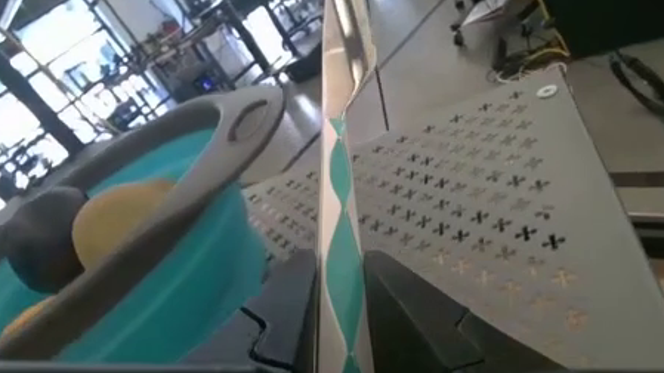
Query: Depth estimate for the stand at (499, 234), please. Measure in cm. Don't use digits.
Result: eighteen centimetres
Query: Farther one, the bowl at (151, 250) or the spot at (67, 244)?
Result: the spot at (67, 244)
Query: At what distance from the camera does the spot at (68, 15) appear in cm? Don't use digits.
Result: four hundred fourteen centimetres
Query: How far apart, point to point, are the stand at (499, 234) and the bowl at (151, 250) in cm? Don't use digits.
Result: twelve centimetres
Query: Could you estimate how far the spot at (247, 219) is from the camera in cm? Don't use digits.
Result: twenty-one centimetres
